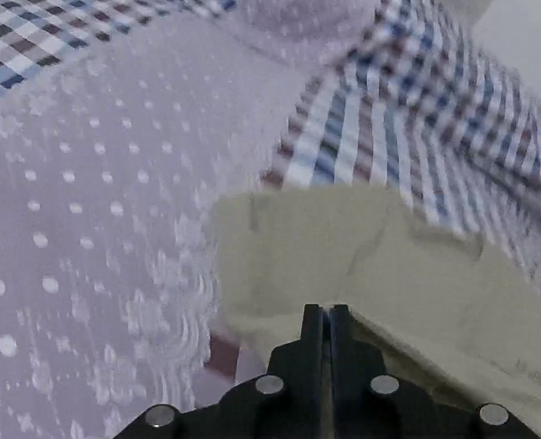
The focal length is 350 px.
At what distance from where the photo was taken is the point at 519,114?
0.633 metres

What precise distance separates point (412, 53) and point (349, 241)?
1.591 ft

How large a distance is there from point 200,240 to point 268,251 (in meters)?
0.051

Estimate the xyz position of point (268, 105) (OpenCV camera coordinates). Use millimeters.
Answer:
(-5, -140, 415)

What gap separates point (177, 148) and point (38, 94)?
0.460ft

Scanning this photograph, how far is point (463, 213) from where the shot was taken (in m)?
0.505

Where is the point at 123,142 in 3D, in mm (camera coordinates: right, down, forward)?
(-120, -62, 263)

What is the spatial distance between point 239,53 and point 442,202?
0.381 m

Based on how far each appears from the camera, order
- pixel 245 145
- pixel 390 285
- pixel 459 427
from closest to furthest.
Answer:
1. pixel 459 427
2. pixel 390 285
3. pixel 245 145

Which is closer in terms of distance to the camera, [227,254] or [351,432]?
[351,432]

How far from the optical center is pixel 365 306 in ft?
0.863

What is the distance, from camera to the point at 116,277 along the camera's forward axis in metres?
0.182

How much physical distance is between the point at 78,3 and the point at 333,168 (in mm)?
418

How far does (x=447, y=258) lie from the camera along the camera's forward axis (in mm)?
365

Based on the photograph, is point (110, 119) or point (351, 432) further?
point (110, 119)

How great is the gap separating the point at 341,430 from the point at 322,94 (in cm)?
51.2

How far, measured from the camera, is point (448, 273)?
0.347 meters

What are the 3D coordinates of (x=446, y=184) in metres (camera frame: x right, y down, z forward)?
(0.296, -0.061, 0.540)

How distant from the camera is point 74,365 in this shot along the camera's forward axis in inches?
5.12

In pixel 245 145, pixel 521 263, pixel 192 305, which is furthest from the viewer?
pixel 521 263

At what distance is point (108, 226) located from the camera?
20.7cm

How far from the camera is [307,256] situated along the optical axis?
0.889 ft

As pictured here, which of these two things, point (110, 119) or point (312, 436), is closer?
point (312, 436)
